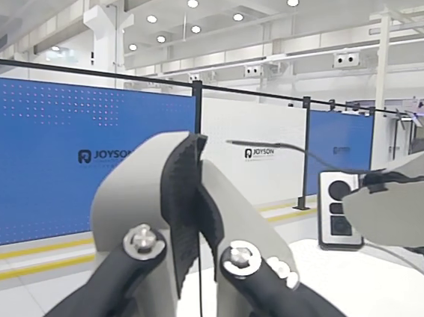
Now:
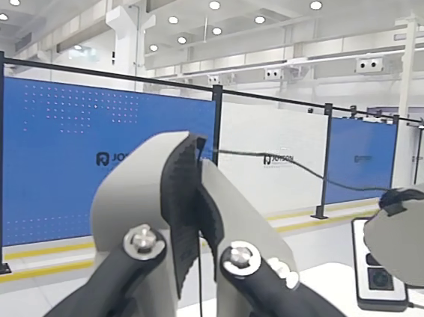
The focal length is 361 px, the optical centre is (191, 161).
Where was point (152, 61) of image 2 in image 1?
[132, 61]
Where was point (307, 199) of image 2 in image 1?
[289, 191]
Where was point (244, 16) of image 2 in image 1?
[222, 13]
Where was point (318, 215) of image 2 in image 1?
[299, 206]
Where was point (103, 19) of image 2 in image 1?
[81, 19]
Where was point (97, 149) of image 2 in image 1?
[78, 146]
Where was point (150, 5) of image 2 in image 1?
[128, 4]
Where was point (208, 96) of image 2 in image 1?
[188, 91]
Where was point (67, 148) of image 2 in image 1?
[49, 146]
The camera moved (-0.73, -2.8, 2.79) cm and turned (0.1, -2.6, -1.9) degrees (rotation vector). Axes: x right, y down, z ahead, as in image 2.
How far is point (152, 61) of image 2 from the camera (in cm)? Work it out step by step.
Match in image 1: (132, 61)
Lens distortion: small
Without the rotation = (132, 61) rotated by (-0.1, 2.6, 1.9) degrees = (152, 61)
Disparity in x = 152 - 152 = 0 px, too small to triangulate
Depth ≈ 776.4 cm
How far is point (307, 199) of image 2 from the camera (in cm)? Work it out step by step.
Match in image 1: (289, 191)
Lens distortion: small
Without the rotation = (289, 191) rotated by (-0.1, 2.6, 1.9) degrees = (306, 196)
Disparity in y = 196 - 199 = -3 px, too small to triangulate
Depth ≈ 343.7 cm
